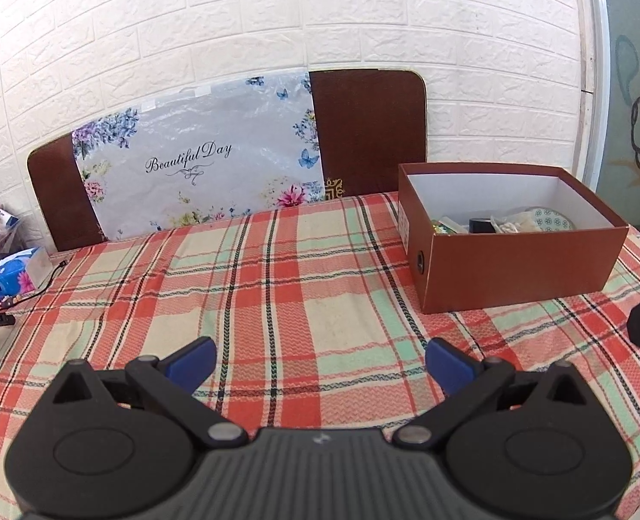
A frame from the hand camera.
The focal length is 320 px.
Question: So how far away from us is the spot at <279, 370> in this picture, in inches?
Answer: 11.2 in

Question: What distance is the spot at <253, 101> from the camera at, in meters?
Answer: 0.484 m

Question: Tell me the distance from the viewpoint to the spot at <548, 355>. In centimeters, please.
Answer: 24.8 cm

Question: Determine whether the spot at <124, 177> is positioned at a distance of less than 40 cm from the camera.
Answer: no

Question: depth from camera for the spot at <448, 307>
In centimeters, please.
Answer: 32.3 cm

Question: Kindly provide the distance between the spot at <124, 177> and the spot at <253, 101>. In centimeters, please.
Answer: 28.2 cm

